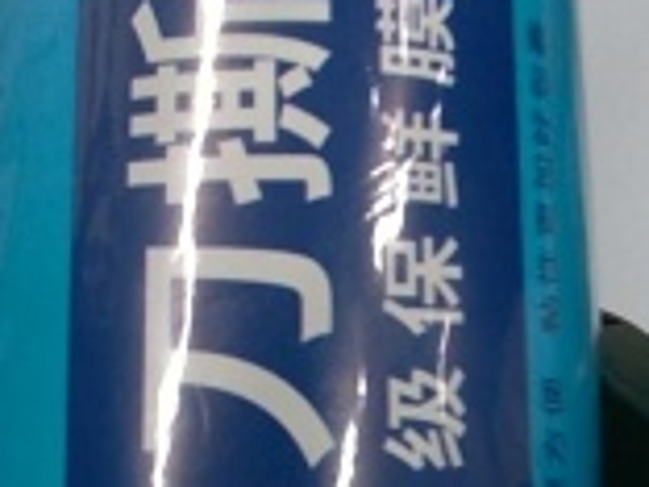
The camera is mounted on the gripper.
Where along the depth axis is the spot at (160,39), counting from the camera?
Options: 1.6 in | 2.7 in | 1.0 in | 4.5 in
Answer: 2.7 in
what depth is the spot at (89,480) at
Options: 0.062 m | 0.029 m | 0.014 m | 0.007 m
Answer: 0.062 m
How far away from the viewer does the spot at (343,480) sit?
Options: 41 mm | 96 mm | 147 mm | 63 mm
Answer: 63 mm
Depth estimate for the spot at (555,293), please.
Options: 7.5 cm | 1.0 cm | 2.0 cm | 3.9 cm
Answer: 7.5 cm
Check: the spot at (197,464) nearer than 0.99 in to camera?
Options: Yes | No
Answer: No
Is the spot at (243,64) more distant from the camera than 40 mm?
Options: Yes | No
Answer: Yes
